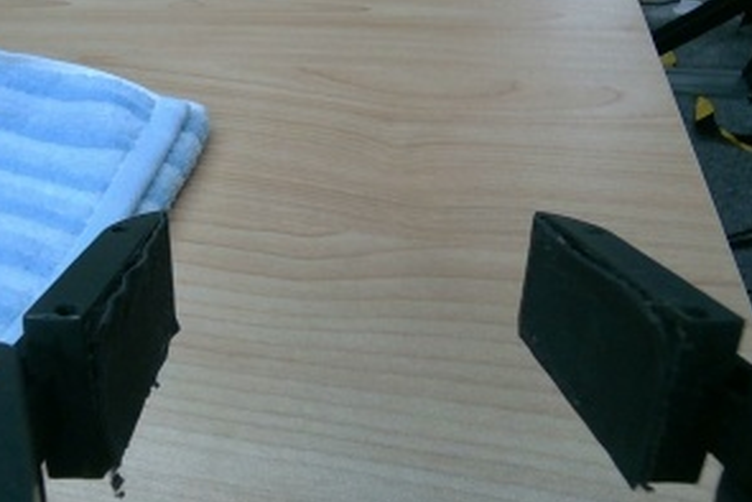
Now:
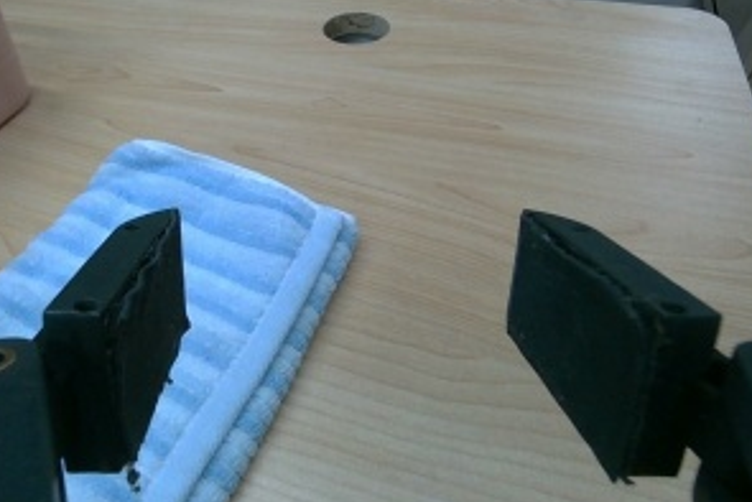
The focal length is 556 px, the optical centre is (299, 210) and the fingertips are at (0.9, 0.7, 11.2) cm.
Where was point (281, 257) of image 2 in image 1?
[113, 151]
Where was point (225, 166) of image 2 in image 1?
[50, 64]
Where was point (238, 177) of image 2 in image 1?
[65, 74]
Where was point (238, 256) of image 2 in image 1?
[69, 158]
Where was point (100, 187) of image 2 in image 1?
out of view
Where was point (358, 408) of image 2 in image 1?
[208, 301]
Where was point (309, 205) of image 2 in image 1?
[147, 94]
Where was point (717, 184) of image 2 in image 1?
[587, 39]
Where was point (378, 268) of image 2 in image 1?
[234, 158]
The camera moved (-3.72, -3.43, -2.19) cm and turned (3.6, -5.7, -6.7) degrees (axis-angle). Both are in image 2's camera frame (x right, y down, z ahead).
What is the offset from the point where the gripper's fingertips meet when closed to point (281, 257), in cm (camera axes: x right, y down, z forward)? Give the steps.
Match in image 1: (113, 151)
Lens distortion: small
Without the rotation = (113, 151) rotated by (-3.6, 5.7, 6.7) degrees = (179, 170)
Shift in x = 179 - 281 = -102 px
Pixels from centre = 179 - 299 = -120 px
Depth = (focal length * move right - pixels from centre * move ahead) / shift = (556 * (-3.72) - (-120) * (-2.19)) / (-102) = (-2068.32 - 262.8) / (-102) = -2331.12 / (-102) = 22.9 cm
Right of the camera = (x - centre x) * depth / focal length = (281 - 299) * 22.9 / 556 = -0.7 cm
Down from the camera = (y - centre y) * depth / focal length = (257 - 210) * 22.9 / 556 = 1.9 cm
Offset = (right, down, depth) - fingertips = (-0.7, 1.9, 22.9) - (0.9, 0.7, 11.2) = (-1.6, 1.2, 11.7) cm
Between the fingers? no
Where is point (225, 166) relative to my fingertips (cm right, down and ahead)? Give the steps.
Match in image 1: (50, 64)
Lens distortion: small
Without the rotation = (50, 64) rotated by (-3.6, 5.7, 6.7) degrees = (132, 82)
Shift in x = 132 - 225 = -93 px
Pixels from centre = 132 - 299 = -167 px
Depth = (focal length * move right - pixels from centre * move ahead) / shift = (556 * (-3.72) - (-167) * (-2.19)) / (-93) = (-2068.32 - 365.73) / (-93) = -2434.05 / (-93) = 26.2 cm
Right of the camera = (x - centre x) * depth / focal length = (225 - 299) * 26.2 / 556 = -3.5 cm
Down from the camera = (y - centre y) * depth / focal length = (166 - 210) * 26.2 / 556 = -2.1 cm
Offset = (right, down, depth) - fingertips = (-3.5, -2.1, 26.2) - (0.9, 0.7, 11.2) = (-4.4, -2.8, 15.0) cm
Between the fingers? no
